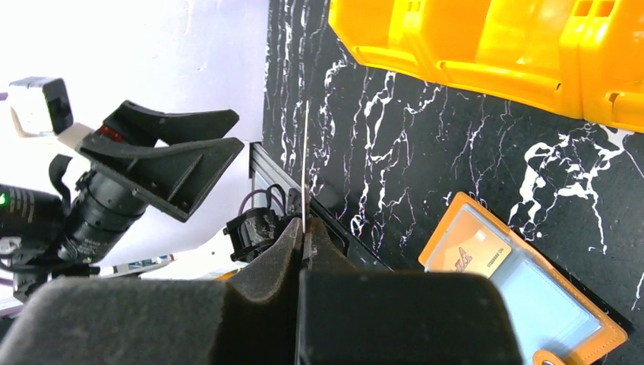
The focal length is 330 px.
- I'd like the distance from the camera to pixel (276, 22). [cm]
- 62.8 cm.
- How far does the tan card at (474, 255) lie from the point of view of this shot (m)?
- 0.310 m.
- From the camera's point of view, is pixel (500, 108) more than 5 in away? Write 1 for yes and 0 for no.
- 1
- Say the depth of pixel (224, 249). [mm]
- 513 mm.
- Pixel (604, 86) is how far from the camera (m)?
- 0.176 m.
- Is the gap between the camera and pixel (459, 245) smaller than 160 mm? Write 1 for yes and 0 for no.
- 0
